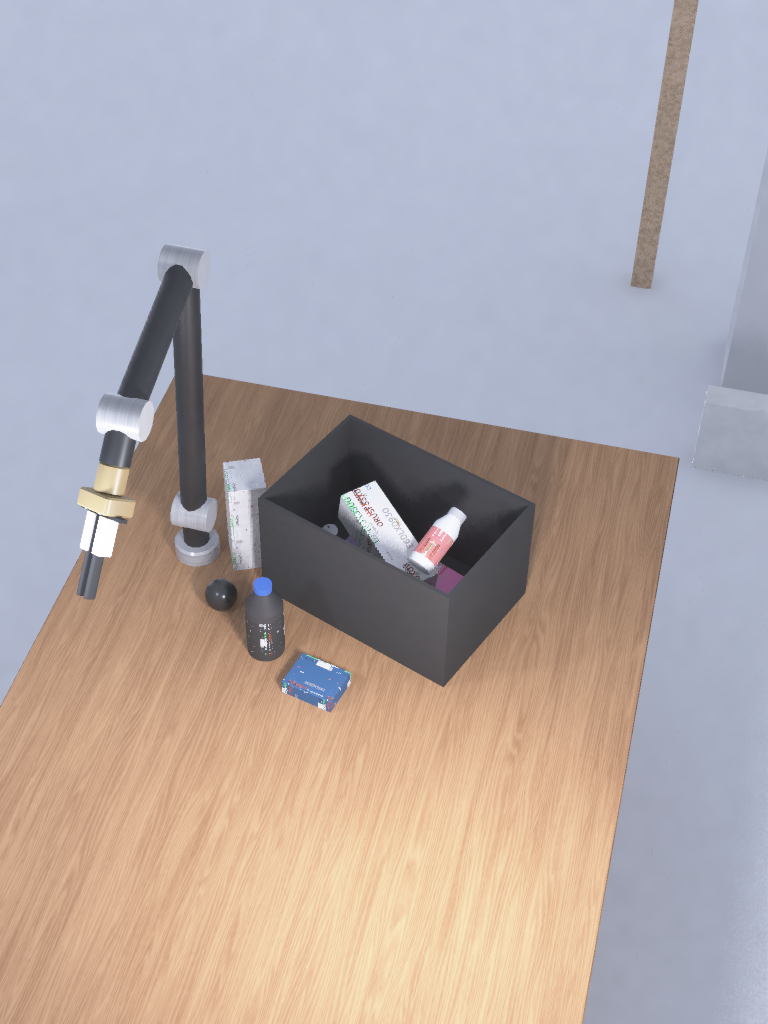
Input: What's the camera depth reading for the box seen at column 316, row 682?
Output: 2.62 metres
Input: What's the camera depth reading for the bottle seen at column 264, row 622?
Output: 2.62 metres
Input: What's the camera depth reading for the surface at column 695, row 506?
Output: 3.93 metres
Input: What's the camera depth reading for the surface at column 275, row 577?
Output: 2.76 metres
